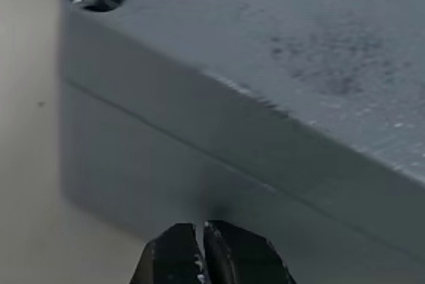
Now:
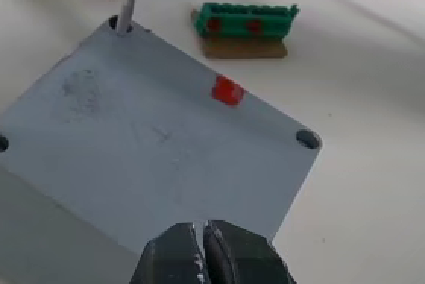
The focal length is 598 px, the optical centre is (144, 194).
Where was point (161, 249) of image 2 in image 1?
on the gripper
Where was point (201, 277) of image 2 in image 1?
on the gripper
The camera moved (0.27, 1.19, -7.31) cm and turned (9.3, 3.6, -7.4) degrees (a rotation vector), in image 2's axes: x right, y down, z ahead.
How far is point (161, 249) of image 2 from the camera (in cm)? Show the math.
Same point in image 1: it moves with the camera, so can't triangulate
Depth ≈ 8.1 cm
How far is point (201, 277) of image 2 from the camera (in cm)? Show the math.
Same point in image 1: it moves with the camera, so can't triangulate
Depth ≈ 7.4 cm
